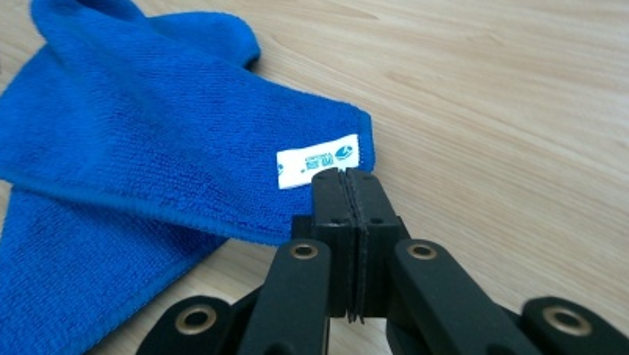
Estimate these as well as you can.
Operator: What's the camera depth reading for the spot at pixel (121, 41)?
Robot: About 7.2 inches.
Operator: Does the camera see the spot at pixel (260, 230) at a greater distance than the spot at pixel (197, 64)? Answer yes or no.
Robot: No
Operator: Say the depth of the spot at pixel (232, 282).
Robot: 5.4 inches, roughly.
